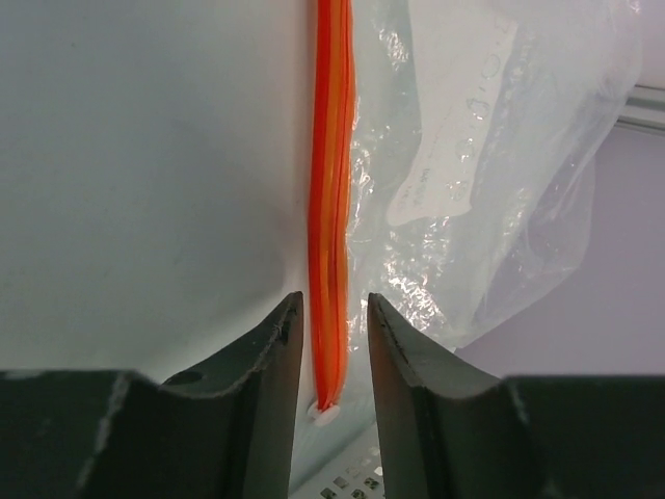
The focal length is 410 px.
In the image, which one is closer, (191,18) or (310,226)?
(191,18)

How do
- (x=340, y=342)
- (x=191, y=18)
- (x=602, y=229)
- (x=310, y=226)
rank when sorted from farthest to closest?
1. (x=602, y=229)
2. (x=340, y=342)
3. (x=310, y=226)
4. (x=191, y=18)

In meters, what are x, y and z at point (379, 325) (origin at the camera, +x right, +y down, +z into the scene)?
(0.012, 0.022, 0.112)

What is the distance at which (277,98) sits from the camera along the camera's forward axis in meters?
0.127

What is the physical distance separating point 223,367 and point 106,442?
0.050 metres

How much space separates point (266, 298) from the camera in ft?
0.520

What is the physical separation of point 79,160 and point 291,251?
0.080m

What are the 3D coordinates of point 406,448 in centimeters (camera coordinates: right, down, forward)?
(1.1, 3.1, 6.2)

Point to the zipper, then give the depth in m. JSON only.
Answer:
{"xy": [333, 156], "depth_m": 0.139}

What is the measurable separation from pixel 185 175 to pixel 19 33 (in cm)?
4.7

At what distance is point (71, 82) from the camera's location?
88mm

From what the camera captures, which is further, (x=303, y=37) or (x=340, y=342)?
(x=340, y=342)

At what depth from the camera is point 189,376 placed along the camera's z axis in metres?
0.075

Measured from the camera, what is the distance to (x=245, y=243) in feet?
0.466

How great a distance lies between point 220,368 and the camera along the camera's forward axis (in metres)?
0.080

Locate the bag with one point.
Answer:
[457, 208]

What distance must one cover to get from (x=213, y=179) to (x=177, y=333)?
52 mm

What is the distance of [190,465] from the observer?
0.046m

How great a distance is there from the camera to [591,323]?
378 mm
